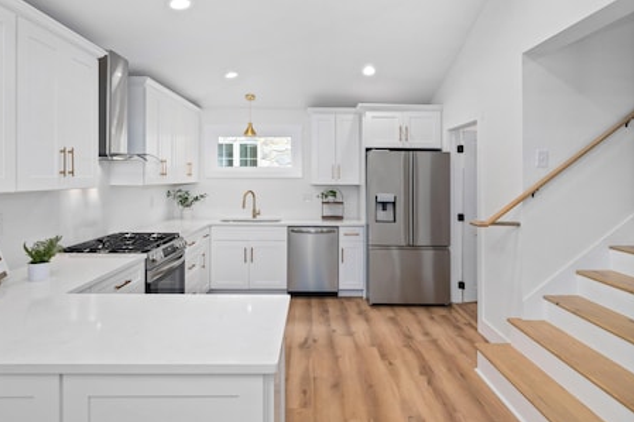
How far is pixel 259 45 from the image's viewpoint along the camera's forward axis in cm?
417

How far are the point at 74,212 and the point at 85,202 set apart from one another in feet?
0.54

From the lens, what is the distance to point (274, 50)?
4.32 meters

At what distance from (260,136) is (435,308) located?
2.93 meters

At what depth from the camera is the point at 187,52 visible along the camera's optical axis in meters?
4.06

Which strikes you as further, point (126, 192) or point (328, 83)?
point (328, 83)

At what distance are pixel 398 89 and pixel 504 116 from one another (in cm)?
191

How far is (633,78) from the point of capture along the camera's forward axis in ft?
11.0

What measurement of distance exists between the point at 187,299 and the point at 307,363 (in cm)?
179

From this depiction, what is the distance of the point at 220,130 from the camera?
580 centimetres

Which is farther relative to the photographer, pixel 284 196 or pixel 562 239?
pixel 284 196

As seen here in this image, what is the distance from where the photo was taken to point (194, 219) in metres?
5.57

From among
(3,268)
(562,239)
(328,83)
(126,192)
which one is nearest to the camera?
(3,268)

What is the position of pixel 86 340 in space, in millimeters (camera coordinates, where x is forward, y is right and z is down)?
(1439, -746, 419)

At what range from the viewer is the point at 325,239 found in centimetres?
529

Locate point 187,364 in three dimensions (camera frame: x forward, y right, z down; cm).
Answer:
(129, -37, 43)

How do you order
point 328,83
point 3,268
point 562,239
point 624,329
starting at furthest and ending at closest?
point 328,83 → point 562,239 → point 624,329 → point 3,268

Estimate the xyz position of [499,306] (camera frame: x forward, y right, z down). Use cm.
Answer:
(381, 142, 75)

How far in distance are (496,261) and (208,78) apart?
10.9ft

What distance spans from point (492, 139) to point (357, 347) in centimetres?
205

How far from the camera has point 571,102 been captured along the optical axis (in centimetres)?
335

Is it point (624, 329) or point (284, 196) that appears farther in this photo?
point (284, 196)

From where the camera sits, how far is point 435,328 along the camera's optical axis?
14.4 feet
